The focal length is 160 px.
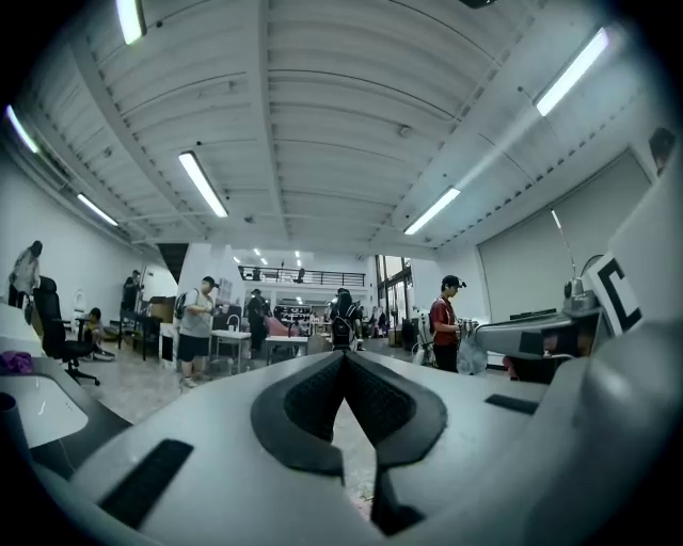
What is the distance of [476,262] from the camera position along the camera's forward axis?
275.4 cm

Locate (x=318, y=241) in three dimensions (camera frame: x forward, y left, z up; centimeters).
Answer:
(336.3, 48.5, 62.2)

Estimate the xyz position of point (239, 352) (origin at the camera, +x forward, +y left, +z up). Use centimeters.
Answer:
(221.5, 167.4, -135.2)

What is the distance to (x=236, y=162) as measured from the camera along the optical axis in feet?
4.955

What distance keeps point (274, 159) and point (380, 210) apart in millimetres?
1750

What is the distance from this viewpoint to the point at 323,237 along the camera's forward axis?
338.8cm

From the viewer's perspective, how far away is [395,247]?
145.24 inches

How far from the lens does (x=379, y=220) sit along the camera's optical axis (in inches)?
109.94

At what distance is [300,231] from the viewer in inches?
125.31

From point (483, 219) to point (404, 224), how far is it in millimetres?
1677

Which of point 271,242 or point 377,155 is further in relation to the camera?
point 271,242

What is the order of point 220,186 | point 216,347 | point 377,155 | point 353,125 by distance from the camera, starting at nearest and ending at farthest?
1. point 353,125
2. point 377,155
3. point 220,186
4. point 216,347

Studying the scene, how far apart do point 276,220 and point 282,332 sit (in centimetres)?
219.8

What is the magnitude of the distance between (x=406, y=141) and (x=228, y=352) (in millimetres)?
4169

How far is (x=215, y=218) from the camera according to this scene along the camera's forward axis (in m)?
2.497

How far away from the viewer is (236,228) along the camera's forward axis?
2.915 meters

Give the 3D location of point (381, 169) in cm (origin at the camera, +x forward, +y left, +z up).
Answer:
(173.4, -49.0, 124.2)

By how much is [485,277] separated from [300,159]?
154.02 inches

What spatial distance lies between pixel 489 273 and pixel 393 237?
2.207m

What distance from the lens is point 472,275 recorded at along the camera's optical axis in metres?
2.850

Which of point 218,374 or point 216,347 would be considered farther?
point 216,347

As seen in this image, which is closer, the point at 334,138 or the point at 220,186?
the point at 334,138

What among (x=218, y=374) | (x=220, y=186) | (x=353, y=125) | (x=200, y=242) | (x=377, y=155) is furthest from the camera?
(x=200, y=242)
